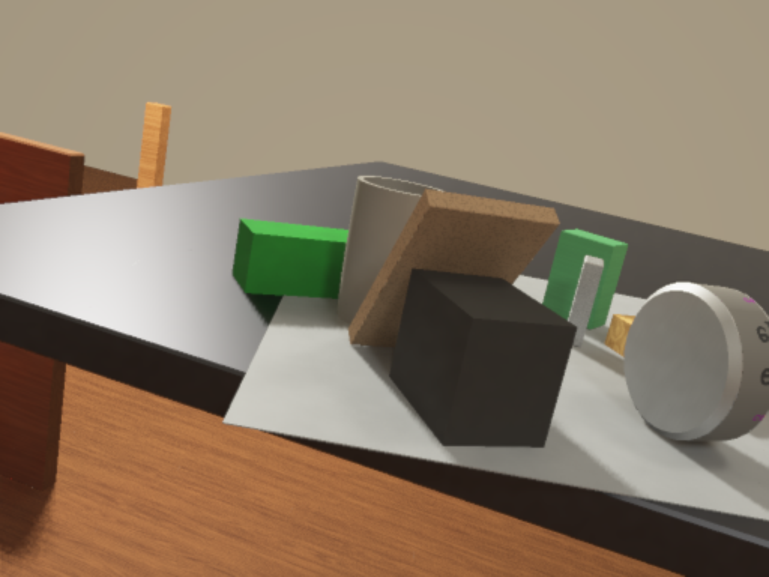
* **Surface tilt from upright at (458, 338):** 0 deg
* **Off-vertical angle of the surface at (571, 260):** 0 deg
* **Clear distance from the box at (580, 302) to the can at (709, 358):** 3.3 in
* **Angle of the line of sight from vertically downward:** 75 deg
